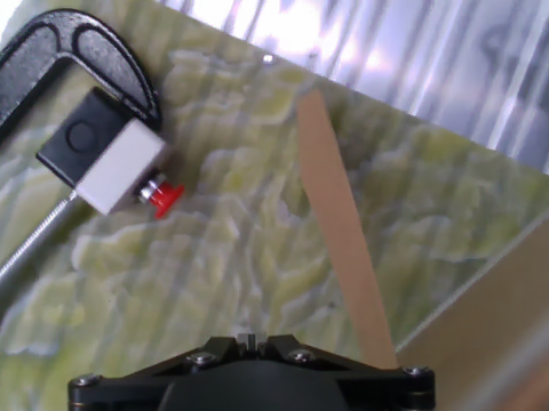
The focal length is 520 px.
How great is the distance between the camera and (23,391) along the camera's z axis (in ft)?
1.481

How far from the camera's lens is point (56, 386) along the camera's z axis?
453mm

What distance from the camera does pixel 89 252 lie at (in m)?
0.450

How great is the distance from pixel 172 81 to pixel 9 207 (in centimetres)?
17.7

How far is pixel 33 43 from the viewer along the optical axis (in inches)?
16.75

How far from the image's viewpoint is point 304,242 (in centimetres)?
46.7

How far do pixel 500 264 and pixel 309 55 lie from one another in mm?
246

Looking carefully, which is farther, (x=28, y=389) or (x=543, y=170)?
(x=543, y=170)

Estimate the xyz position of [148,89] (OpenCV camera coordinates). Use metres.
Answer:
(-0.105, -0.097, 0.428)

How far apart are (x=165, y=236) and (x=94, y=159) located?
10.5 cm

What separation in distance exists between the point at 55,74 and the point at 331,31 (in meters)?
0.242

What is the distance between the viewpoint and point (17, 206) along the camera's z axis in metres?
0.442

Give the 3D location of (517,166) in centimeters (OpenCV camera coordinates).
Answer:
(22.3, -3.6, 48.1)

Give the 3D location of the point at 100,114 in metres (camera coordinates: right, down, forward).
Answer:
(-0.129, -0.067, 0.379)

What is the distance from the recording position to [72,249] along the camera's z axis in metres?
0.449

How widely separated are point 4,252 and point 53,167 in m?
0.119

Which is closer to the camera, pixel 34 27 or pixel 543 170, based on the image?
pixel 34 27

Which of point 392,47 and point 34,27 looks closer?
point 34,27

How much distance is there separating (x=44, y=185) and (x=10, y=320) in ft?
0.398

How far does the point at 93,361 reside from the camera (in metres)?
0.455

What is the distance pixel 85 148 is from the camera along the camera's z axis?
37.8cm
